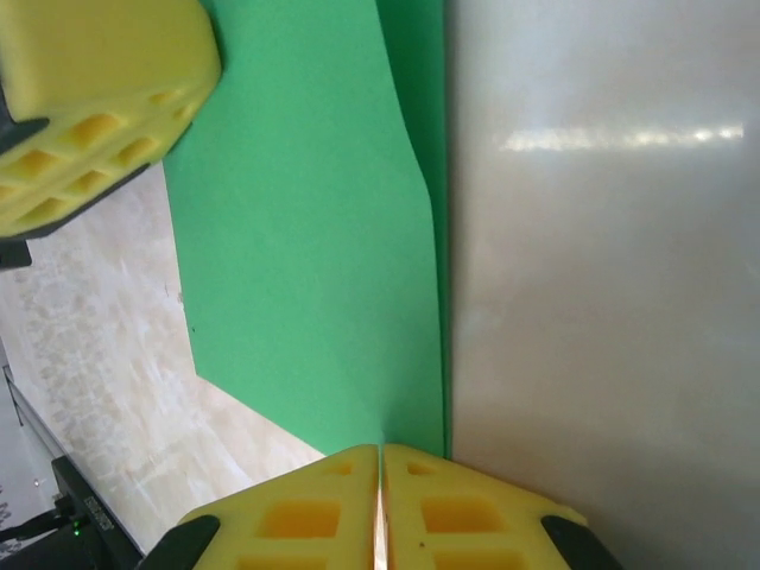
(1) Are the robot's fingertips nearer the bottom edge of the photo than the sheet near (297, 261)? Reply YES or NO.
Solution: YES
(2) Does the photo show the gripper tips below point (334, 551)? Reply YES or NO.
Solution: NO
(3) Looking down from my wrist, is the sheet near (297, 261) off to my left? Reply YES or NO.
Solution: YES
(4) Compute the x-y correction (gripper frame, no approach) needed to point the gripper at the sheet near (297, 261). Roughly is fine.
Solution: left by 2 centimetres, then up by 4 centimetres
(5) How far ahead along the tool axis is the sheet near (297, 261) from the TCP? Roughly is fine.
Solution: 2 centimetres
